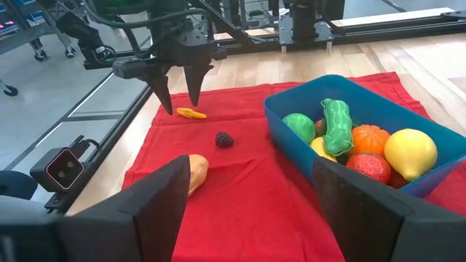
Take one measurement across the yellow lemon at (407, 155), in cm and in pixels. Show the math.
Actual size ≈ 4.5 cm
Edge pixels: (395, 168), (428, 135)
Size in the image = √((428 - 395)² + (168 - 135)²) = 47 px
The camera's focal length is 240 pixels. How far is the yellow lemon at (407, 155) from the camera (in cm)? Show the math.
Distance from the camera = focal length × actual size / size in the image = 240 × 4.5 / 47 = 23.0 cm
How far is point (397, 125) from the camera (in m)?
0.276
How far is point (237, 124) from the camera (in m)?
0.398
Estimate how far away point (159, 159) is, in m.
0.358
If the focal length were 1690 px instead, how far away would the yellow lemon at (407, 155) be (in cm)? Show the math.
Distance from the camera = focal length × actual size / size in the image = 1690 × 4.5 / 47 = 161.8 cm
